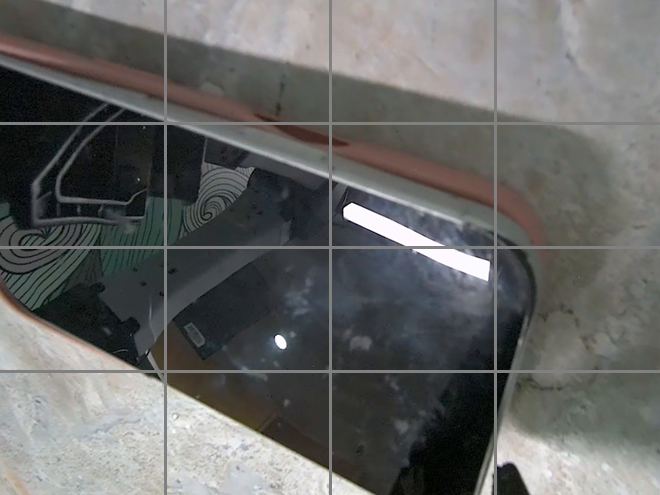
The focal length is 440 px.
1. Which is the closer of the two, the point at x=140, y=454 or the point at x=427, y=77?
The point at x=427, y=77
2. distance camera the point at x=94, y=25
4.7 inches
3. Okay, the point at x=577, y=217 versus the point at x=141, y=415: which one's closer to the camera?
The point at x=577, y=217
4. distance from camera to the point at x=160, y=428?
6.7 inches
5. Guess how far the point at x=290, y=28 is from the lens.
3.6 inches
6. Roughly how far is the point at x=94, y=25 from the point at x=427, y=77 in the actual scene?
3.2 inches
